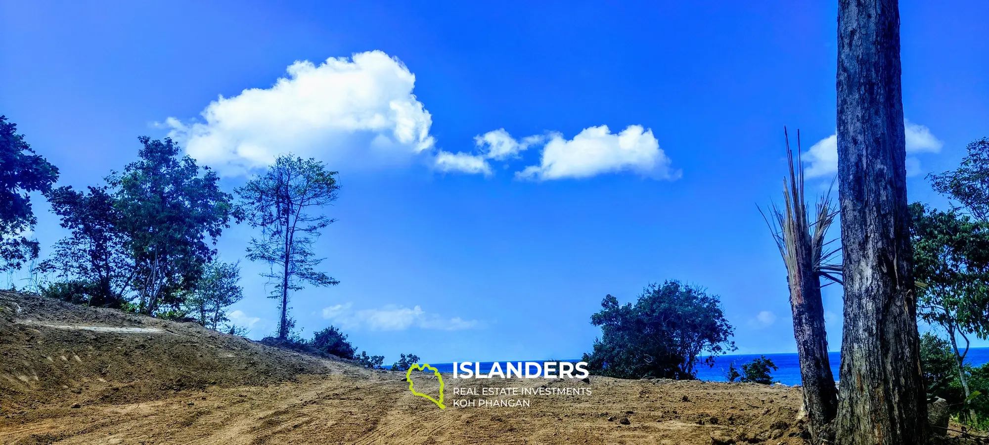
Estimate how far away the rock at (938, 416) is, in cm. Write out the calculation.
Edge pixels: (937, 397), (940, 435)
Actual size ≈ 35.7 cm
Size in the image = √((940 - 937)² + (435 - 397)²) = 38 px
Focal length ≈ 520 px
Depth = focal length · actual size / size in the image = 520 · 35.7 / 38 = 488.5 cm
